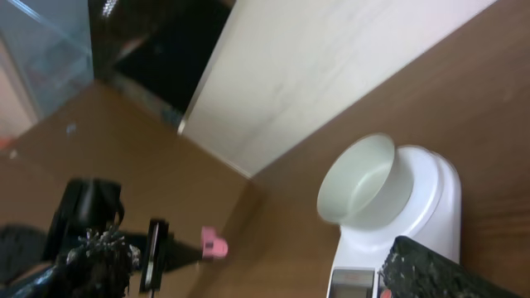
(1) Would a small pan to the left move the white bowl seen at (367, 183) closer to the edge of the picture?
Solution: Yes.
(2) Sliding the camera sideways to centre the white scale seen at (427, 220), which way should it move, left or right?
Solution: Right.
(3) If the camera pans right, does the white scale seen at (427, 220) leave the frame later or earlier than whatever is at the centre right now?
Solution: Later.
